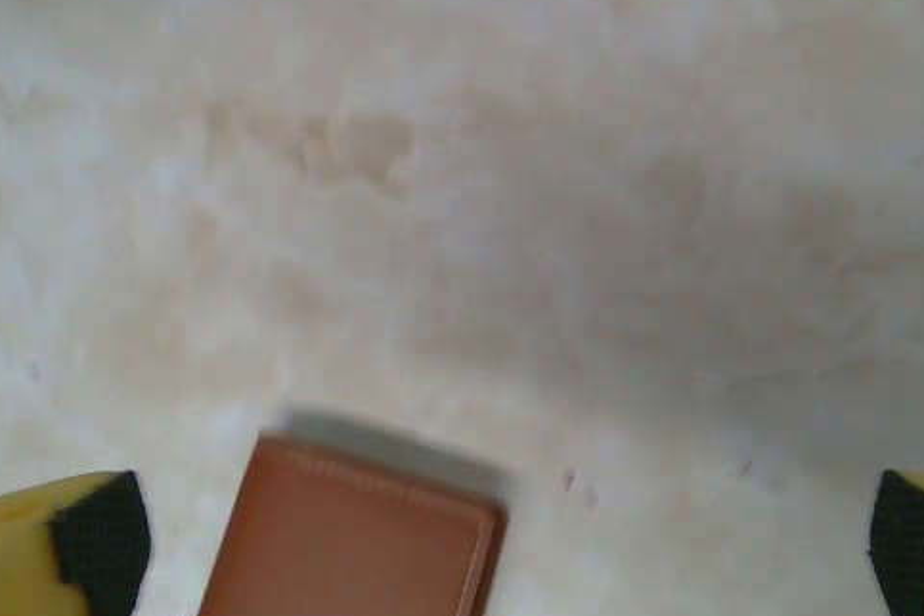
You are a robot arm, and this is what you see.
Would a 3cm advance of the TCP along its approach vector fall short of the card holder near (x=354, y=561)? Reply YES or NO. YES
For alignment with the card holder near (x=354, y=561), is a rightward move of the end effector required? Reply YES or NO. NO
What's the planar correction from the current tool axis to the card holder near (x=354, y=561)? left 4.2cm and down 9.9cm
